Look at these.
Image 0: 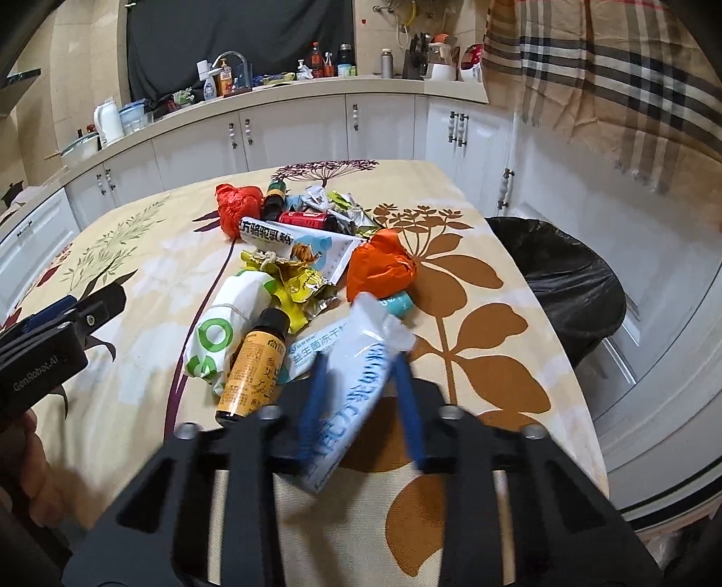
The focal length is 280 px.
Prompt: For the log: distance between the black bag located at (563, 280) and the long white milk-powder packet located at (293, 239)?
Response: 43.4 cm.

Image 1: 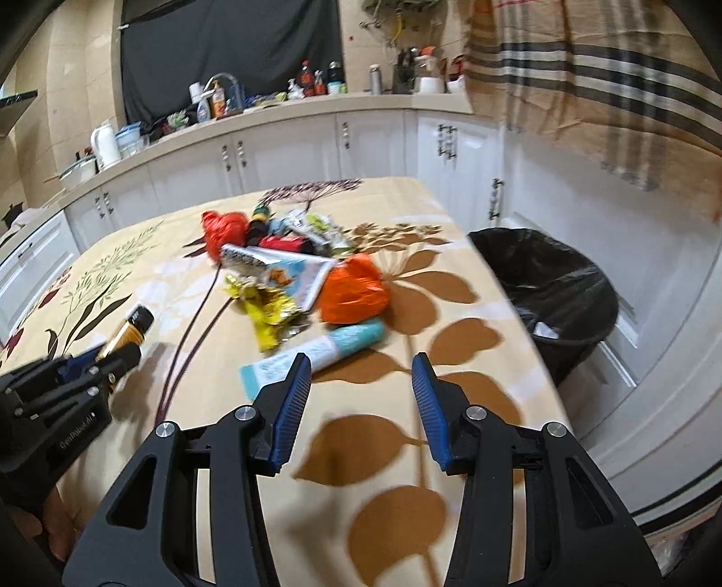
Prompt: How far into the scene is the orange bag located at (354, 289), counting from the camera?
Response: 16.4 cm.

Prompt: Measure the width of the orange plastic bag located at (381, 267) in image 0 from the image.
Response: 4.4 cm.

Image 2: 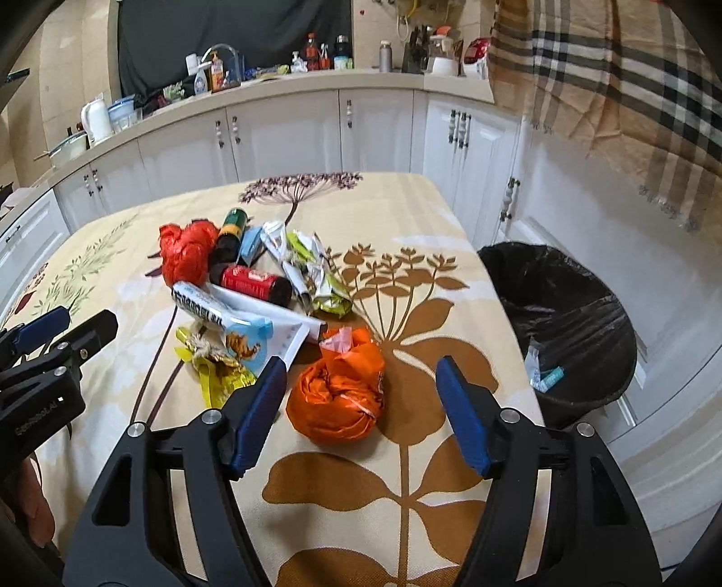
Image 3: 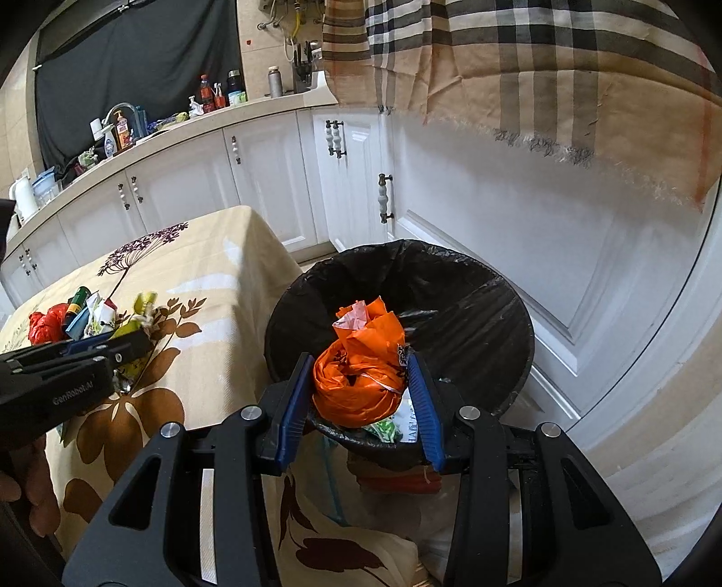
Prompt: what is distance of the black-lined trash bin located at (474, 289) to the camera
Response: 32.7 cm.

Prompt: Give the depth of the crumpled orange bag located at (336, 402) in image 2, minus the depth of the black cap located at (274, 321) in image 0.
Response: -4.1 cm.

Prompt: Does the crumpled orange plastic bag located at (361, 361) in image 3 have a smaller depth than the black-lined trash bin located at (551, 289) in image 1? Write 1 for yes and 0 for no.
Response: 1

